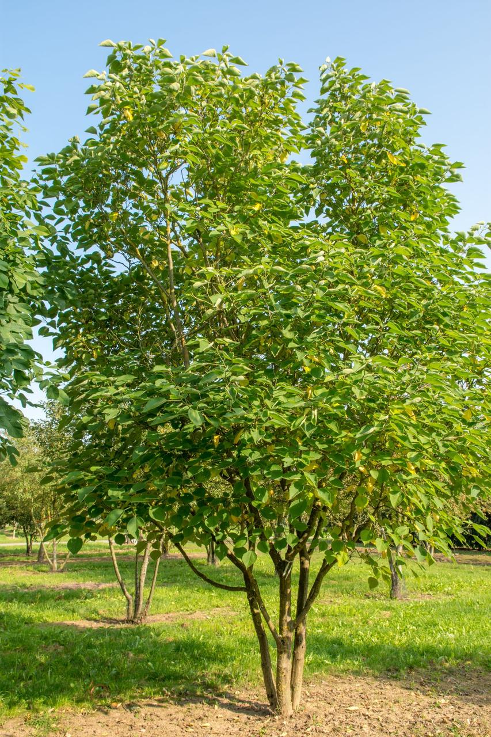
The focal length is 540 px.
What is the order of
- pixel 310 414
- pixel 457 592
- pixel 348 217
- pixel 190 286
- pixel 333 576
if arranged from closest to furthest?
pixel 310 414 < pixel 190 286 < pixel 348 217 < pixel 457 592 < pixel 333 576

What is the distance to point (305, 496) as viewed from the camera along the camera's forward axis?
391cm

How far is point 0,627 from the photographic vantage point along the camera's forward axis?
32.7 ft

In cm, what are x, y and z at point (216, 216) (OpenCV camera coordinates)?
(-28, -146, 522)

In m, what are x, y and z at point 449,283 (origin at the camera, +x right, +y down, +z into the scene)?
(1.91, -0.80, 5.11)

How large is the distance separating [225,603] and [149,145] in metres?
10.8

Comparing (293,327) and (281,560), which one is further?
(281,560)

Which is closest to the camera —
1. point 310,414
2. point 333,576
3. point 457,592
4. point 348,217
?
point 310,414

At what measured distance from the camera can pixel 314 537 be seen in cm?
494

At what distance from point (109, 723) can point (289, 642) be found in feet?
6.63

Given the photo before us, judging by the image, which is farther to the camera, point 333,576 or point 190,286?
point 333,576

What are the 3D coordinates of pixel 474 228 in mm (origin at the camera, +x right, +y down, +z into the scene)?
(2190, -1338, 5223)

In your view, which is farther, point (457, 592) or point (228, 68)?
point (457, 592)

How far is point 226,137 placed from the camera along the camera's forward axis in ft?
16.4

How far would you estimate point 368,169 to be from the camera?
5656 mm

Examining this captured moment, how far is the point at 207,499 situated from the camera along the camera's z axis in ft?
14.7

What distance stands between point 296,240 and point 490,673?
6.43 m

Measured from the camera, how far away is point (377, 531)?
551cm

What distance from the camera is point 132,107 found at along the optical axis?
16.7 ft

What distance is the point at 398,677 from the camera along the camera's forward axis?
283 inches

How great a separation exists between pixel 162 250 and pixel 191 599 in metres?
10.3

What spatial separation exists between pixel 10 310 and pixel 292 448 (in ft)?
8.41

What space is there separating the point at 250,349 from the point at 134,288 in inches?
61.6
